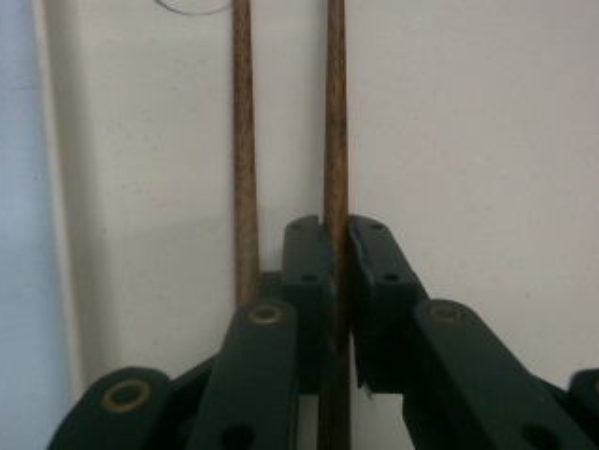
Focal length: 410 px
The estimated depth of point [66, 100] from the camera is 0.106 meters.
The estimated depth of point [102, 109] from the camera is 0.112 meters.
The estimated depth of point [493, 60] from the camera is 0.159 meters.
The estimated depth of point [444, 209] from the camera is 0.133 meters.
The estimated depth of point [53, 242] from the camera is 0.101 meters.
